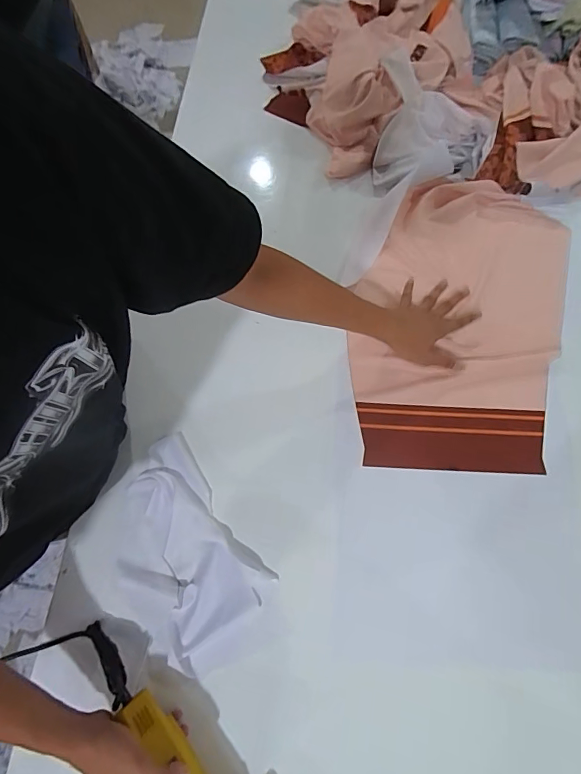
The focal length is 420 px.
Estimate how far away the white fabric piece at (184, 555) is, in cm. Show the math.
Edges: (123, 478), (239, 652)
Physical size ~ 29.3 cm
Apparent size = sqrt((239 - 123)**2 + (652 - 478)**2) = 209 px
Depth = focal length * physical size / apparent size = 420 * 29.3 / 209 = 58.9 cm
